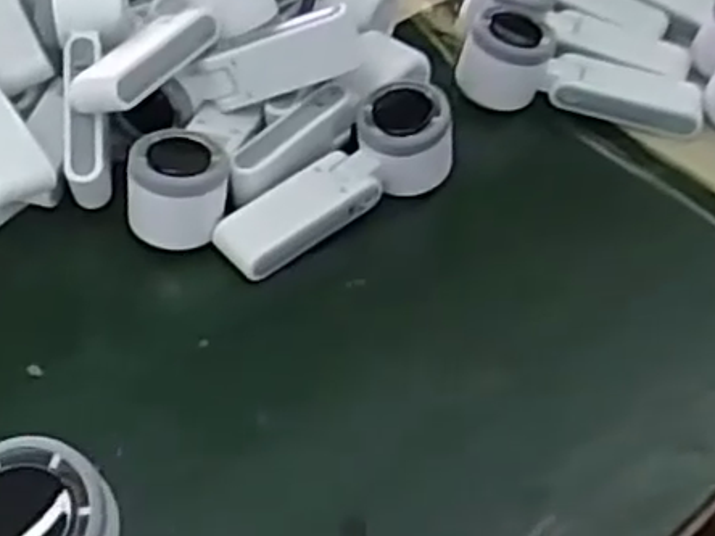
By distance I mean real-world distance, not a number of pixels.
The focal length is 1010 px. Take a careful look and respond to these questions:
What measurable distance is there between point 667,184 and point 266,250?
0.271 m

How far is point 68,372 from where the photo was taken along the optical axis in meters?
0.548

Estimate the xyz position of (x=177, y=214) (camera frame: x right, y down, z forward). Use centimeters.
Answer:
(-10.6, -3.1, 59.5)

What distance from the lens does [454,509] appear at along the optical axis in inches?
19.67

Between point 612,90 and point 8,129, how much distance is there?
0.389 meters

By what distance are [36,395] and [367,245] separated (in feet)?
0.705

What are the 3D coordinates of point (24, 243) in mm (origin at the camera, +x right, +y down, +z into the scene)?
(-201, -15, 606)

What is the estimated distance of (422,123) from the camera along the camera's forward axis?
620 millimetres

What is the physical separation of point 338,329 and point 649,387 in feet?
0.562

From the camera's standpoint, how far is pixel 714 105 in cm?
70.1

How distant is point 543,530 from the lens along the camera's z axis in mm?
501

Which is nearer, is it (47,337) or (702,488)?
(702,488)

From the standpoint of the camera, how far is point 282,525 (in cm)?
48.9

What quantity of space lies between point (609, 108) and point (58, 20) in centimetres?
36.1

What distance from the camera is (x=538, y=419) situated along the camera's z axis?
0.542 metres

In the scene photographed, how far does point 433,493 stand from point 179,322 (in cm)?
17.5

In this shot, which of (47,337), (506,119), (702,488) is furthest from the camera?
(506,119)

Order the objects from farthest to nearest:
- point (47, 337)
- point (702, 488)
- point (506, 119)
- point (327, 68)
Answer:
point (506, 119) > point (327, 68) > point (47, 337) > point (702, 488)

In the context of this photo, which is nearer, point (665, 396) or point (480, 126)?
point (665, 396)

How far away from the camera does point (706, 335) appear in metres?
0.567

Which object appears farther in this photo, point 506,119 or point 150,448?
point 506,119

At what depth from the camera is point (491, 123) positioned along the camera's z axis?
716mm

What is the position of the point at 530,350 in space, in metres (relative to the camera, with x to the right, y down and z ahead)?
(0.095, 0.045, 0.566)
